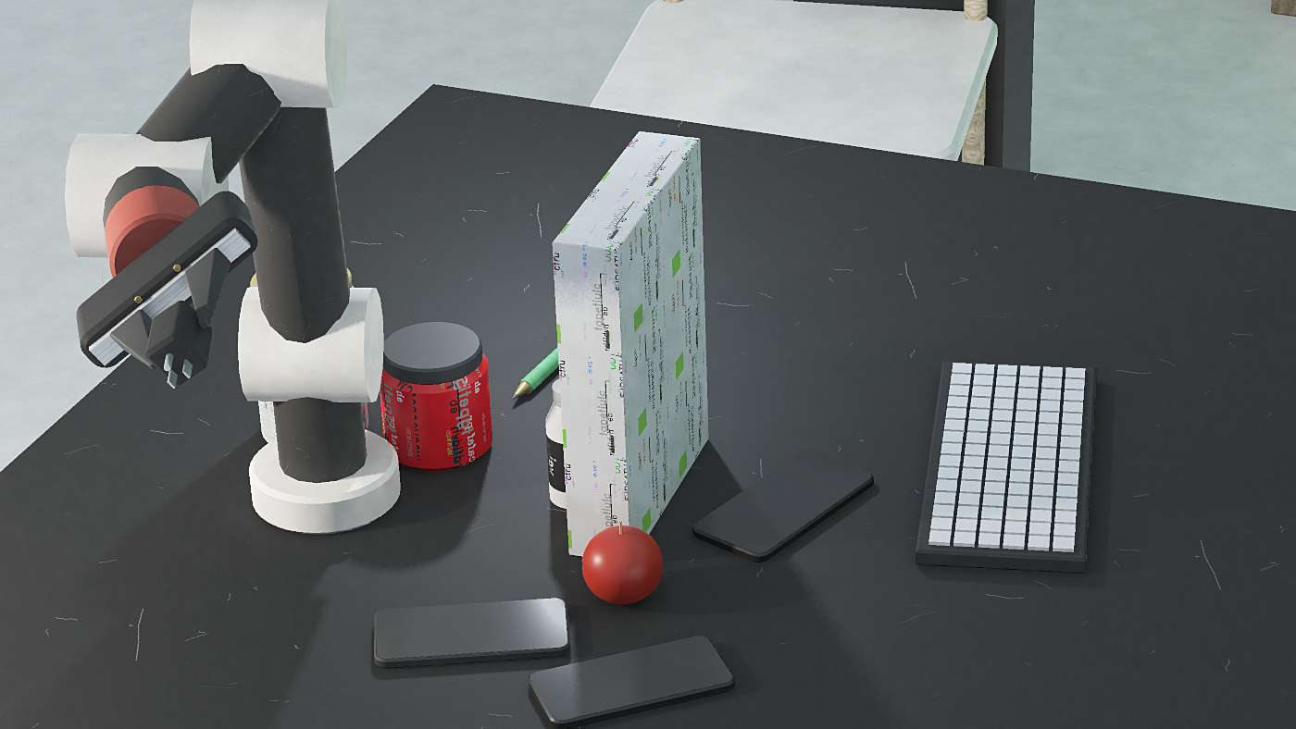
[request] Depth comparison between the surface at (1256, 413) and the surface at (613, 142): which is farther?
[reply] surface at (613, 142)
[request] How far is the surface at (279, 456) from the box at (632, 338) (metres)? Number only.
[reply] 0.33
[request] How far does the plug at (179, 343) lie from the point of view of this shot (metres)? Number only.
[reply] 2.07
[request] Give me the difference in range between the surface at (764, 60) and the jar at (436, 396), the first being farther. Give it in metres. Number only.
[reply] 1.27
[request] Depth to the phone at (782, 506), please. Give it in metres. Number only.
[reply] 2.55
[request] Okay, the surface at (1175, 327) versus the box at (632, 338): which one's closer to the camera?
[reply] box at (632, 338)
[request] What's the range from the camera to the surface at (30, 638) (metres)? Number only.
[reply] 2.44
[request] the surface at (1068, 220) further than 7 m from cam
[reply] no
